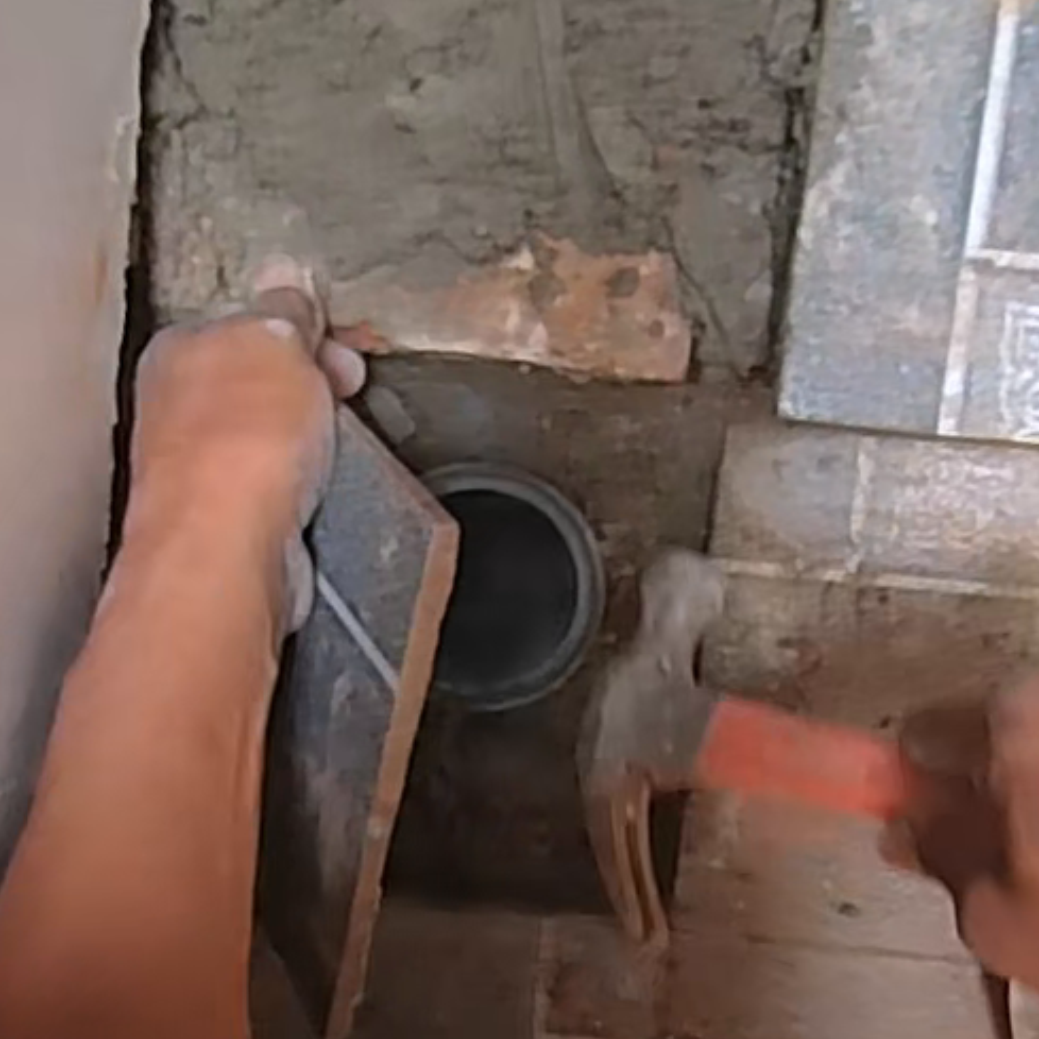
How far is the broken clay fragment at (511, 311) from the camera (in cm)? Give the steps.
Endpoints: (327, 286), (694, 322)
Real size ≈ 12.9 cm
Size in the image = √((694 - 327)² + (322 - 286)²) = 369 px
Focal length ≈ 1310 px
Distance = focal length × real size / size in the image = 1310 × 12.9 / 369 = 45.8 cm
